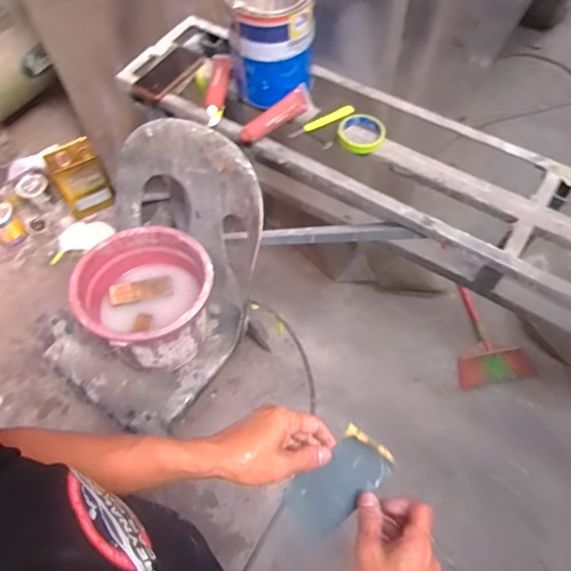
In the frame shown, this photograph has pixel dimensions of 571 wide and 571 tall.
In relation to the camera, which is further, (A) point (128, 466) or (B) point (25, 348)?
(B) point (25, 348)

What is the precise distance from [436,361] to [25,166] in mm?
1894

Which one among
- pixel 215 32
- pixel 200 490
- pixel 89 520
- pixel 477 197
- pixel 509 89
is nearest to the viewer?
pixel 89 520

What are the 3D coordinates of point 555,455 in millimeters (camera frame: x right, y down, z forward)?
(823, 519, 1492)

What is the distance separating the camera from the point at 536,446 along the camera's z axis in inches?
59.24

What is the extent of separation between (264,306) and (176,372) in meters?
0.639

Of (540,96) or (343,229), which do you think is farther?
(540,96)

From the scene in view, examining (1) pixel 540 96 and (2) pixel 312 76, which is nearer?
(2) pixel 312 76

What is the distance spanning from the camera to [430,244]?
1364mm

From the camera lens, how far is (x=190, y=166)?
104.9cm

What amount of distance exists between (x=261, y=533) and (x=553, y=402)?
0.989 metres

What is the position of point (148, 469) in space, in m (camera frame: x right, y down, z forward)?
(-0.125, 0.168, 0.447)

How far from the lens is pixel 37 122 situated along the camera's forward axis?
2276mm

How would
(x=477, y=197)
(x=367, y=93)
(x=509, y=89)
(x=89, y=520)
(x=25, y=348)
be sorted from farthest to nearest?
(x=509, y=89) > (x=25, y=348) > (x=367, y=93) > (x=477, y=197) > (x=89, y=520)

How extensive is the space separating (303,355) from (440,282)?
0.575 meters

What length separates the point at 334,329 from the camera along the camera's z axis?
5.563 ft

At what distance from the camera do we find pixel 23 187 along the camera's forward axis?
1.935 metres

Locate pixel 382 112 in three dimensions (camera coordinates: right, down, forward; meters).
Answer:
(0.235, -0.418, 1.186)

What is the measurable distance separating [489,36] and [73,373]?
1.134 meters

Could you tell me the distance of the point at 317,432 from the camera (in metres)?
0.506

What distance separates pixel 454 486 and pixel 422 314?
55.5 centimetres

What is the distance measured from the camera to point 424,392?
1.579m

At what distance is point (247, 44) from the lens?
92.7cm
